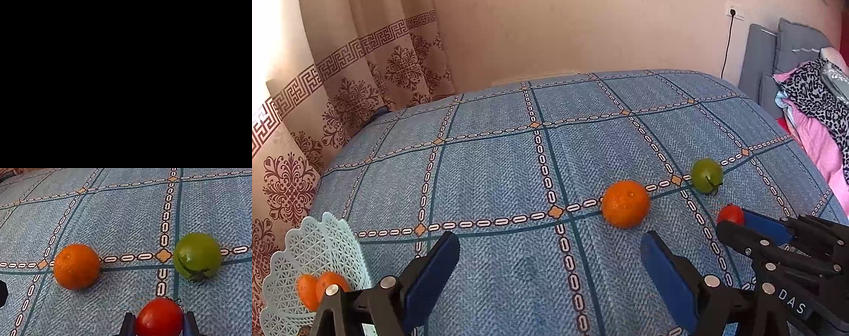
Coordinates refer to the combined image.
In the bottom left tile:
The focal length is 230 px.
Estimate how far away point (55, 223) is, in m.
0.252
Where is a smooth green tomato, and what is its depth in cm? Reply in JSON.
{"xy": [197, 256], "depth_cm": 15.1}
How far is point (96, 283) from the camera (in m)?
0.185
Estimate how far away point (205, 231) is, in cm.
19.7
